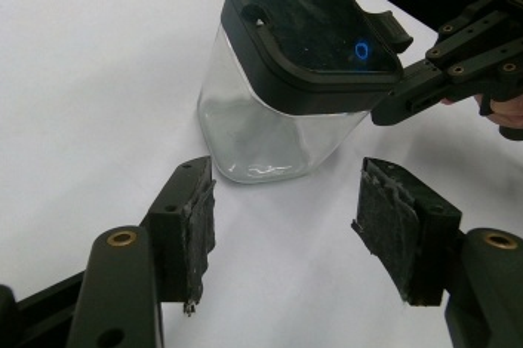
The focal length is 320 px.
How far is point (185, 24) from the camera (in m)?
0.251
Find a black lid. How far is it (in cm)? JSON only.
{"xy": [319, 61], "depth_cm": 12.9}
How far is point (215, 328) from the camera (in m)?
0.145
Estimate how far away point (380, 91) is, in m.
0.140
